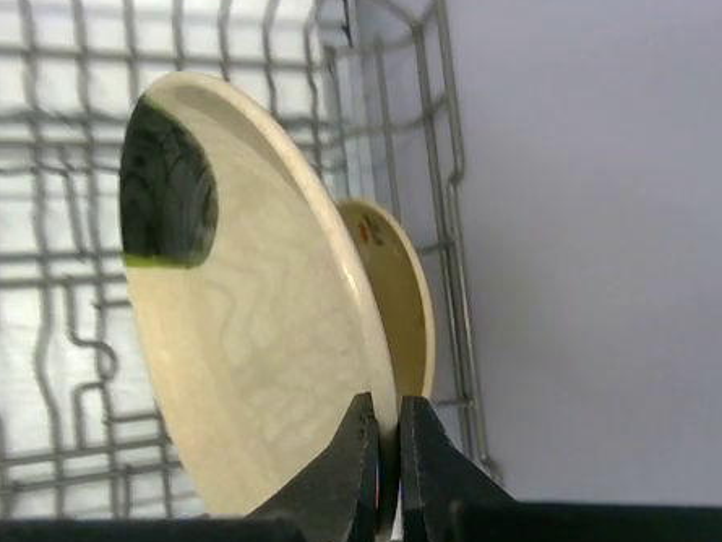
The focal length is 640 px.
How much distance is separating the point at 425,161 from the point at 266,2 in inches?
6.45

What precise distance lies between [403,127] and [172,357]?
0.794 ft

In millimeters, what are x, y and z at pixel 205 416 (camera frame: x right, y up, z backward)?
(-56, -53, -232)

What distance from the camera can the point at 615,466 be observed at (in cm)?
27.0

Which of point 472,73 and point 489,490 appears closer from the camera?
point 489,490

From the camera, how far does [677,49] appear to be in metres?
0.232

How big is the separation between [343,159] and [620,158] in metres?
0.223

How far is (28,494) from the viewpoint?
36.0 centimetres

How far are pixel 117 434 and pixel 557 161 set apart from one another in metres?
0.291

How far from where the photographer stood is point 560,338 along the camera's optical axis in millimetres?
303

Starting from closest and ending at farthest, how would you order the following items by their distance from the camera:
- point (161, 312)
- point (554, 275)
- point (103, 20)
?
point (161, 312), point (554, 275), point (103, 20)

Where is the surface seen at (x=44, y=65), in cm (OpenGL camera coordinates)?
(-19.3, 12.5, -40.5)

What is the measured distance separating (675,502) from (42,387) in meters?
0.337

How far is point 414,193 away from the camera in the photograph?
425 millimetres

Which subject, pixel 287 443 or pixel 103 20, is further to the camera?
pixel 103 20

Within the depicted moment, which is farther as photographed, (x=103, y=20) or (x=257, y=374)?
(x=103, y=20)

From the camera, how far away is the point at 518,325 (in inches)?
13.16

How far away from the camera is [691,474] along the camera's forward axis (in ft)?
0.761

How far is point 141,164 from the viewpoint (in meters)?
0.216

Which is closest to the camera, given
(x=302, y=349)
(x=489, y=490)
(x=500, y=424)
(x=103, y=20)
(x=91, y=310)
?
(x=489, y=490)

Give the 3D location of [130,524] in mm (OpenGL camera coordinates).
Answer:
(-12, -14, -34)

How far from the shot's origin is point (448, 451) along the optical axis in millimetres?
102

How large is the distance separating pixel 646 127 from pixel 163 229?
18.7cm
